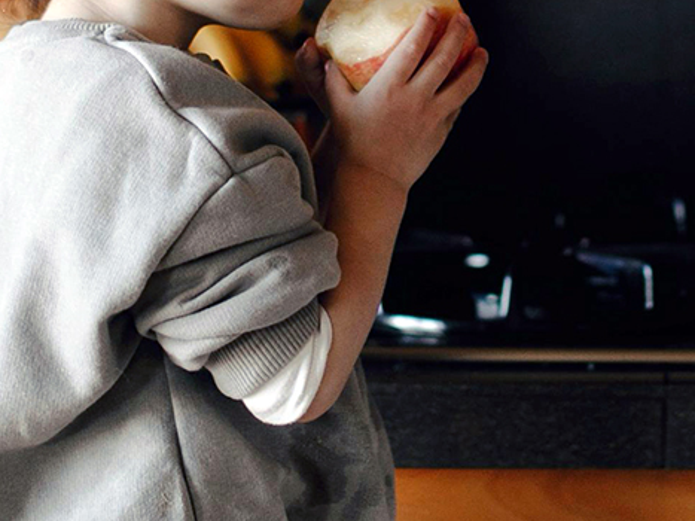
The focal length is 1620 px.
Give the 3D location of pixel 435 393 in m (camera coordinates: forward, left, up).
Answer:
(1.07, -0.06, -0.09)

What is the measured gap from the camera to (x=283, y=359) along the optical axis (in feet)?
2.50

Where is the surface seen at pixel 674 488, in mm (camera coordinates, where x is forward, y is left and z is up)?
(1085, -216, -151)

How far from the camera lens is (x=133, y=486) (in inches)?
30.8

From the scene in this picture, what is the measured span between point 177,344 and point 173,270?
0.04 m

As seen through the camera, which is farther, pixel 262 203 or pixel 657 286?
pixel 657 286

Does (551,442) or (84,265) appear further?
(551,442)

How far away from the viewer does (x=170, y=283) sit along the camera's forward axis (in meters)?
0.75

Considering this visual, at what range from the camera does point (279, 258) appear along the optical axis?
745 mm

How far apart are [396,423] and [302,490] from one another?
22 cm

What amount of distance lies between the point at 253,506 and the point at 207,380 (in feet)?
0.22

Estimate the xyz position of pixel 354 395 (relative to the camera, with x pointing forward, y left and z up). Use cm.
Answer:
(90, 0, -7)

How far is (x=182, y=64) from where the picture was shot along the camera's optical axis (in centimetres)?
76

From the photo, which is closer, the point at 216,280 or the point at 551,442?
the point at 216,280

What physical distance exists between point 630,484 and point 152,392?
0.41 metres

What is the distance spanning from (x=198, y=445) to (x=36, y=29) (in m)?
0.22

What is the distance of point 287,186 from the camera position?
0.75m

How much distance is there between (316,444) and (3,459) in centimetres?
17

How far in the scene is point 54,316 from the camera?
76cm

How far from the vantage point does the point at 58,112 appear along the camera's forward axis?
75 cm

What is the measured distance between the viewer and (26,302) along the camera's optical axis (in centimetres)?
76
